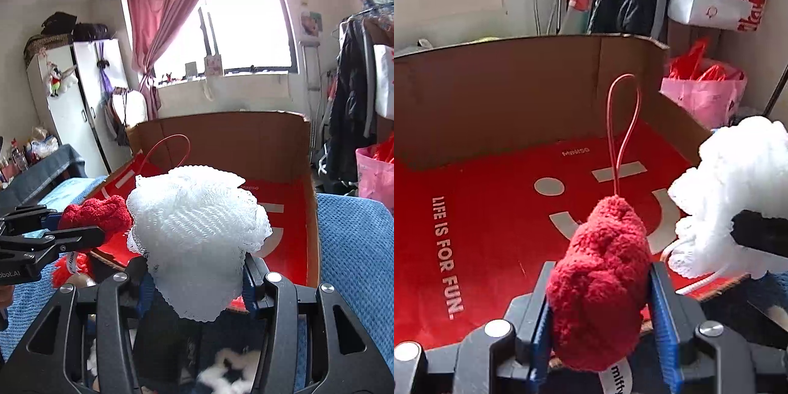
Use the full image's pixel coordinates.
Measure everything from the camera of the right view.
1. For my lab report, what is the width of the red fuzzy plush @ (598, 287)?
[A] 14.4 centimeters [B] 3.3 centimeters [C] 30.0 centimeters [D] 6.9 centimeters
[B] 3.3 centimeters
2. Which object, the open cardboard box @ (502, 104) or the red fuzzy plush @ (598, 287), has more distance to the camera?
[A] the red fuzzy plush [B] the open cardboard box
[B] the open cardboard box
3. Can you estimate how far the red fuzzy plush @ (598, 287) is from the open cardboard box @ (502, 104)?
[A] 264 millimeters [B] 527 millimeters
[A] 264 millimeters
